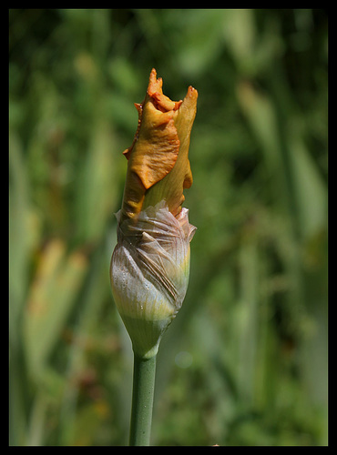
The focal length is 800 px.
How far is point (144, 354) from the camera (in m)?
0.268
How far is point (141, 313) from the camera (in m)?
0.271
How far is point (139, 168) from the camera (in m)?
0.259
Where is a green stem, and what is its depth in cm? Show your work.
Position in the image: (142, 399)
Opposite edges: (139, 445), (145, 358)
Size in the image = √((145 − 139)² + (445 − 358)²) = 87 px
Actual size ≈ 2.9 cm
Depth = focal length × actual size ÷ size in the image = 800 × 2.9 ÷ 87 = 26.7 cm
